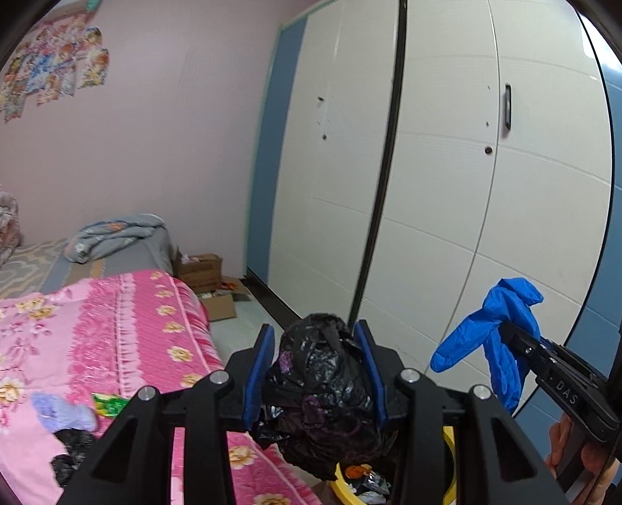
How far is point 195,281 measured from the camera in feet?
4.65

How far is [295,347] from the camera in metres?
0.09

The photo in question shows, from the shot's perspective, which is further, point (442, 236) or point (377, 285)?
point (377, 285)

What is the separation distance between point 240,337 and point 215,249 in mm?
704

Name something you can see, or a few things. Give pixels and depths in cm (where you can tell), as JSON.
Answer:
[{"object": "green wrapper", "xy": [107, 405]}, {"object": "yellow bin", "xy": [349, 498]}, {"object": "black bag scrap", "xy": [69, 454]}, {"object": "pink flowered cover", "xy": [111, 341], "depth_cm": 38.3}, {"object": "pale purple glove", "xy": [65, 411]}, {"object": "crumpled black plastic bag", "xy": [325, 393], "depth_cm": 7.4}]

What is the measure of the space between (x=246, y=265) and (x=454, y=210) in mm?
1605

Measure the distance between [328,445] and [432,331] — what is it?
2.499 feet

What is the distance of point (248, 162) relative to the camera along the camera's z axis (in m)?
1.66

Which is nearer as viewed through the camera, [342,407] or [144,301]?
[342,407]

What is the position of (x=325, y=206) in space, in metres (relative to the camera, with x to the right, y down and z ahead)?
(0.063, -0.207, 1.093)

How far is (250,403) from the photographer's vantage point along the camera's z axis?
6.6 centimetres

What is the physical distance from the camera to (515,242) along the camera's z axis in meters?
0.48

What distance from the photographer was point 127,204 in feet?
4.14

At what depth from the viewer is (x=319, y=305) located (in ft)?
3.88

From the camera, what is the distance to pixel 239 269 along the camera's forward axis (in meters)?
1.90

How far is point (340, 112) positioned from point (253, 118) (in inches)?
34.39

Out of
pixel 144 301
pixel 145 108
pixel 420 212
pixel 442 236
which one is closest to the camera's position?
pixel 144 301

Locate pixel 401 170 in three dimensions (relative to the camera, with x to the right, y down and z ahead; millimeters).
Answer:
(304, -282, 768)
